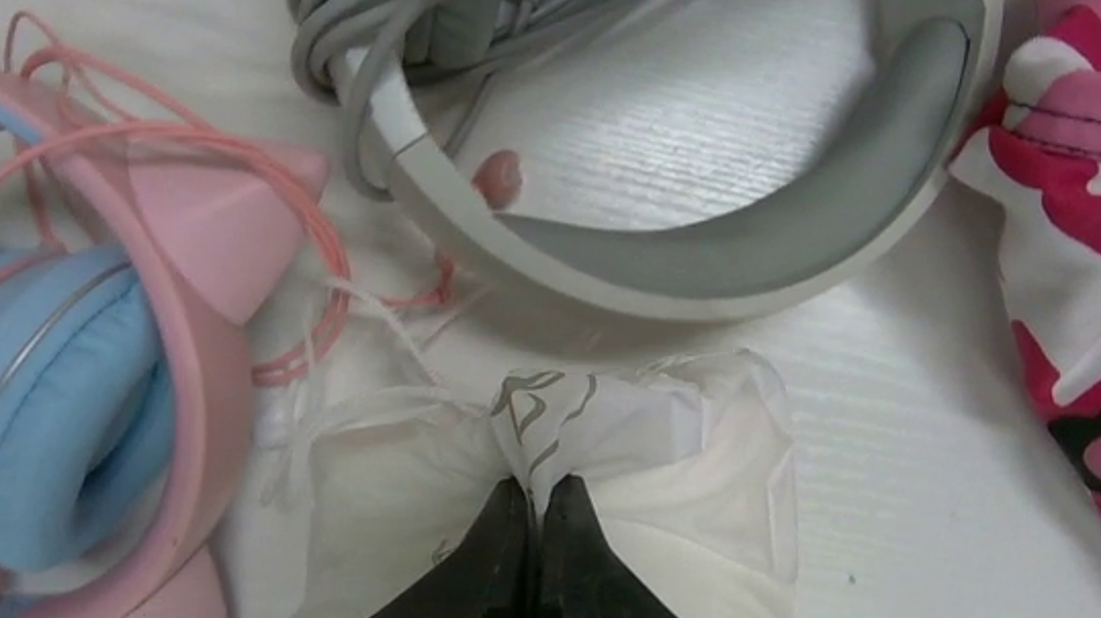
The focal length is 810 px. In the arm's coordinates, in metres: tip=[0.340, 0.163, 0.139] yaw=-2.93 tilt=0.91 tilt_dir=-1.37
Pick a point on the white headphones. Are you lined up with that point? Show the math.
White headphones: pixel (743, 262)
Where the gripper would land if it went straight down: (558, 463)
Offset right in the image ≈ 0.051 m
Offset up in the image ≈ 0.055 m
Image right, in the arm's axes = (cos(yaw), sin(yaw)) = (cos(-2.93), sin(-2.93)) = (-0.978, -0.210)
Image up, in the arm's axes = (-sin(yaw), cos(yaw)) = (0.210, -0.978)
Move = offset right × image right + offset up × image up = 0.051 × (-0.978, -0.210) + 0.055 × (0.210, -0.978) = (-0.038, -0.065) m
New position = tip + move = (0.340, 0.163) + (-0.038, -0.065) = (0.302, 0.098) m
Length of the move = √((-0.038)² + (-0.065)²) = 0.075 m
Lined up (within 0.02 m)? 0.075 ≥ 0.02, so no
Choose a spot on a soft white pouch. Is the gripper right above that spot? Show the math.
Soft white pouch: pixel (680, 445)
Where the gripper would land if it went straight down: (558, 463)
Offset right in the image ≈ 0.027 m
Offset up in the image ≈ 0.008 m
Image right, in the arm's axes = (cos(yaw), sin(yaw)) = (cos(-2.93), sin(-2.93)) = (-0.978, -0.210)
Image up, in the arm's axes = (-sin(yaw), cos(yaw)) = (0.210, -0.978)
Move = offset right × image right + offset up × image up = 0.027 × (-0.978, -0.210) + 0.008 × (0.210, -0.978) = (-0.025, -0.013) m
New position = tip + move = (0.340, 0.163) + (-0.025, -0.013) = (0.315, 0.150) m
Length of the move = √((-0.025)² + (-0.013)²) = 0.028 m
Lined up (within 0.02 m)? 0.028 ≥ 0.02, so no
